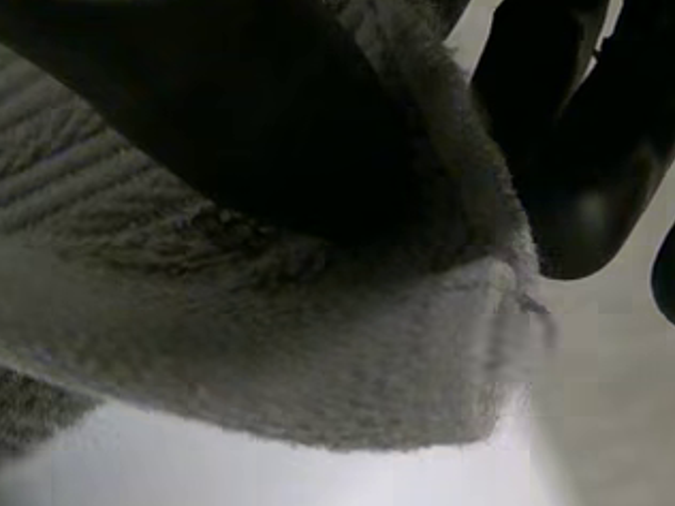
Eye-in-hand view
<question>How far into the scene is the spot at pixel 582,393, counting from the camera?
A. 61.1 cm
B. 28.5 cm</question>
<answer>A. 61.1 cm</answer>
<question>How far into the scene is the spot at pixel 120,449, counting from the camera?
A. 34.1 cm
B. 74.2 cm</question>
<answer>A. 34.1 cm</answer>
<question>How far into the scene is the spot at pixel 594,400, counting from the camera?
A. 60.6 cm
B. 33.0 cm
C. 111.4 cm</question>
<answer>A. 60.6 cm</answer>
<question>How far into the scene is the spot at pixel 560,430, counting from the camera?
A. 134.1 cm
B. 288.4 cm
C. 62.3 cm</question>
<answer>C. 62.3 cm</answer>
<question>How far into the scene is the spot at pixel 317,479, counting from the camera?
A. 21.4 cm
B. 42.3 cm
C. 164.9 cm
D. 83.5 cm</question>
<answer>B. 42.3 cm</answer>
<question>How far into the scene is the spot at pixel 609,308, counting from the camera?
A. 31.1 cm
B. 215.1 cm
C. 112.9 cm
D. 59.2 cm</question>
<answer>D. 59.2 cm</answer>
